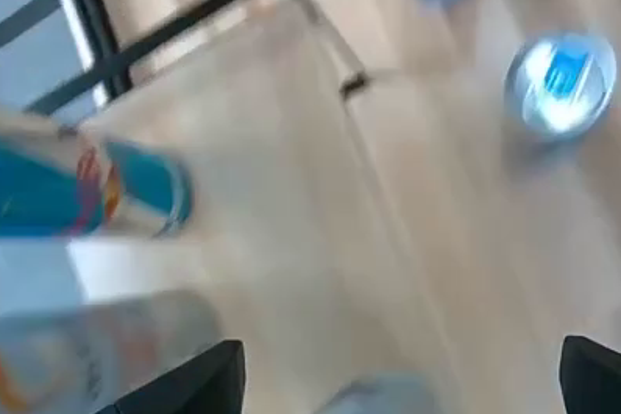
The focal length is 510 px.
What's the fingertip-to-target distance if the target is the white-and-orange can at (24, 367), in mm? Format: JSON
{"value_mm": 137}

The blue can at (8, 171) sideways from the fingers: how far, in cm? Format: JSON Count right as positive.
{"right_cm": -13.4}

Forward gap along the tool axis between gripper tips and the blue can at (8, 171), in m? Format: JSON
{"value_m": 0.085}

